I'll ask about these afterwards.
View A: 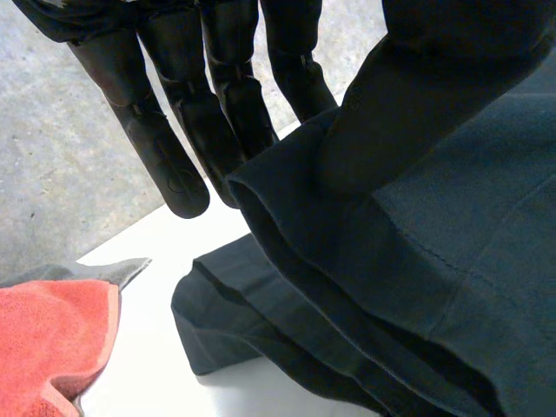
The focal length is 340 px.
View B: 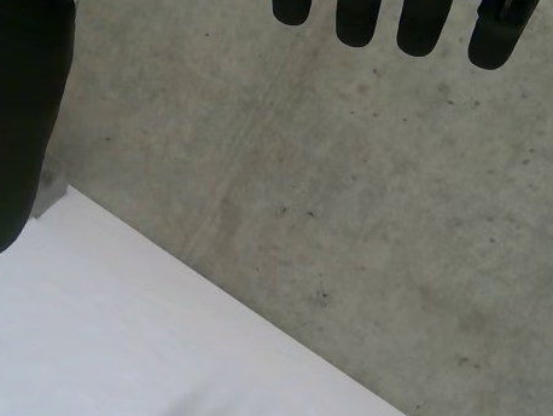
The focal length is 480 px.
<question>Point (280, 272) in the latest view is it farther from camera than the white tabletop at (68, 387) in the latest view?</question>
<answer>Yep.</answer>
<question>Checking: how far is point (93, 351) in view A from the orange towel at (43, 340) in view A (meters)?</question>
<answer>0.059</answer>
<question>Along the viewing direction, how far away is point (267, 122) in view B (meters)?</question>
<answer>0.692</answer>
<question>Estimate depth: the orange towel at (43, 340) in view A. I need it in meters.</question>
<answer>0.312</answer>
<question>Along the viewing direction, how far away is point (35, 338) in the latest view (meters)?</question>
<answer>0.382</answer>
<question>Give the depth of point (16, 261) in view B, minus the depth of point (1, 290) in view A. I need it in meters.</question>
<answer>0.127</answer>
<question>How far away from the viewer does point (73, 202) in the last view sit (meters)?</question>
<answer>0.709</answer>
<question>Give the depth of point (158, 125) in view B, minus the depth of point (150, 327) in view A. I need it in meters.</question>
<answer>0.440</answer>
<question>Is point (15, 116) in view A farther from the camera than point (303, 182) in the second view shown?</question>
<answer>Nope.</answer>
